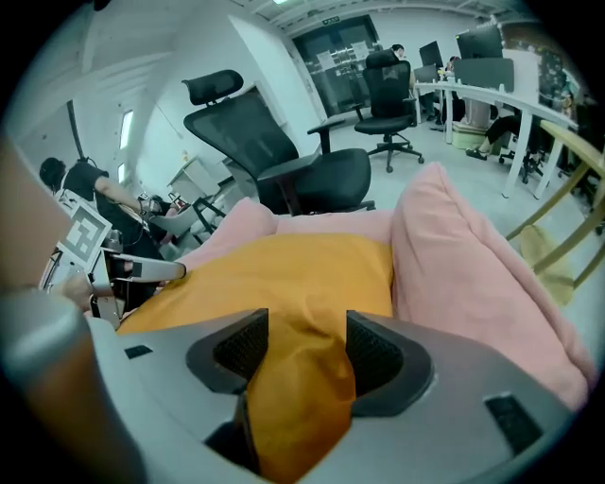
1. For this image, determine the depth of the spot at (316,138).
[A] 3.88 metres [B] 6.83 metres [C] 1.26 metres [D] 2.21 metres
[D] 2.21 metres
2. Is the spot at (250,182) further away from the camera than the spot at (349,164)?
[A] Yes [B] No
[A] Yes
3. Can you see whether the spot at (375,223) or the spot at (343,131) is farther from the camera?
[A] the spot at (343,131) [B] the spot at (375,223)
[A] the spot at (343,131)
4. Let me know the depth of the spot at (342,217).
[A] 0.28 metres [B] 0.12 metres [C] 0.18 metres [D] 0.43 metres
[D] 0.43 metres
5. If I'm looking through this camera, how far away is the spot at (354,130)?
[A] 2.35 metres [B] 4.97 metres [C] 10.51 metres [D] 1.11 metres
[A] 2.35 metres
6. What's the straight distance from the spot at (354,130) over to the spot at (316,138)?
[A] 1.75 metres [B] 0.88 metres
[B] 0.88 metres
7. For the log: distance between the spot at (343,131) and the spot at (250,182)?
[A] 1.13 metres [B] 2.21 metres [C] 4.33 metres
[B] 2.21 metres
